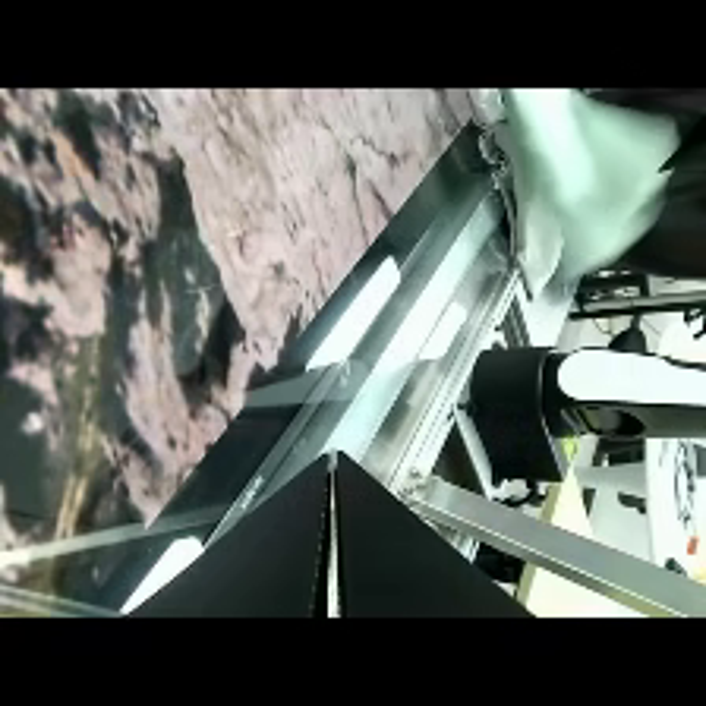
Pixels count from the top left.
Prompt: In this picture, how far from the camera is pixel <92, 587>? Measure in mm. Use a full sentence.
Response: The range from the camera to pixel <92, 587> is 396 mm.

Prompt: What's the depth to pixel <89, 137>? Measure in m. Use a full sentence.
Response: Pixel <89, 137> has a depth from the camera of 0.404 m.

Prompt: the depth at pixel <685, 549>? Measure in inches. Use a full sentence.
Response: The distance from the camera to pixel <685, 549> is 68.6 in.

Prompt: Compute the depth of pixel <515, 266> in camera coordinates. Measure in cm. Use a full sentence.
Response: From the viewpoint of this photo, pixel <515, 266> is 90.9 cm away.

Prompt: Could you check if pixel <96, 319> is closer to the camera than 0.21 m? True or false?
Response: False

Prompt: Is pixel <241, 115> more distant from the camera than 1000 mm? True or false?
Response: False

